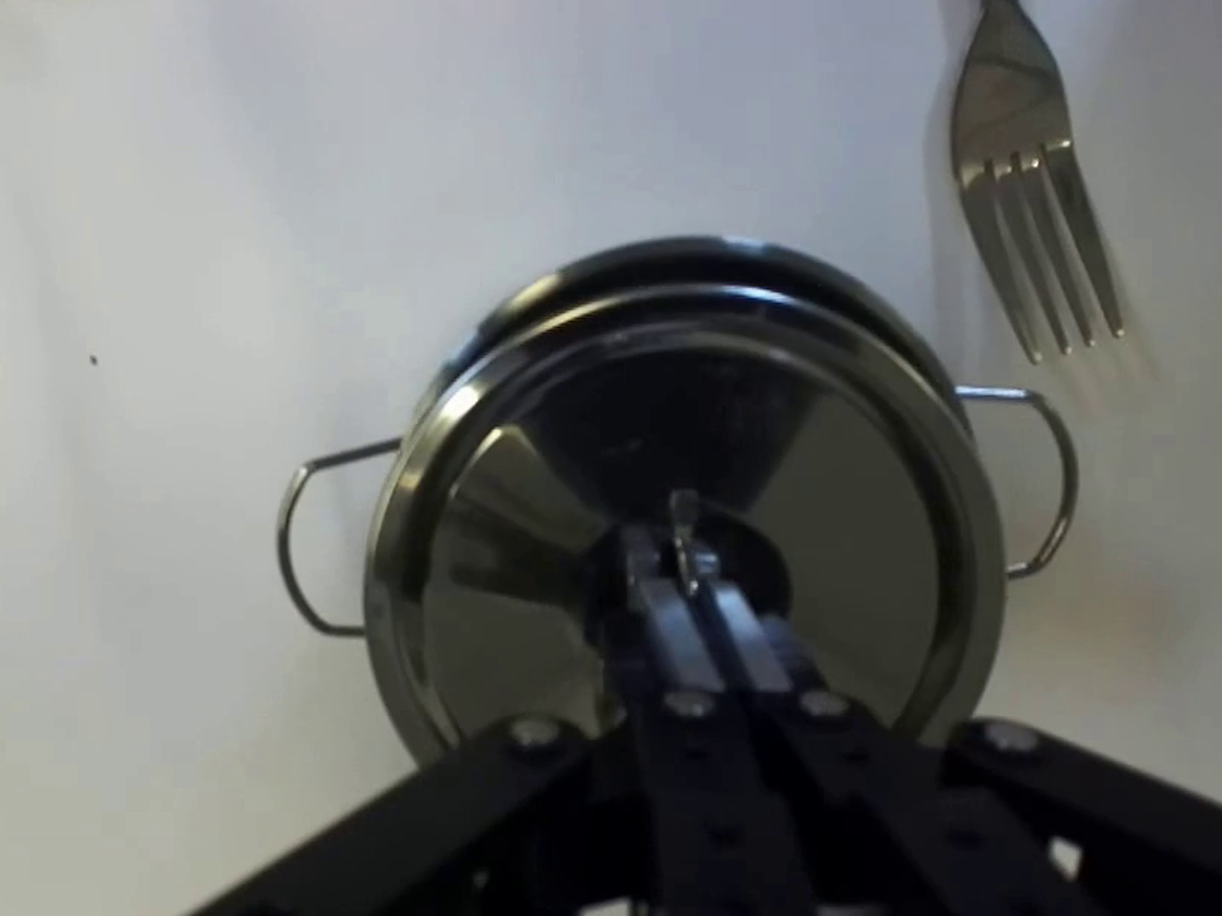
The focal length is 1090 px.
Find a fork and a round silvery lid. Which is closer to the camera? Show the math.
Fork: at (1027, 166), depth ≈ 22.2 cm
Round silvery lid: at (857, 552), depth ≈ 18.2 cm
Depths: 18.2 < 22.2
Answer: round silvery lid
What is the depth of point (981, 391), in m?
0.236
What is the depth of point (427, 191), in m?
0.227
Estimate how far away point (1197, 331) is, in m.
0.234
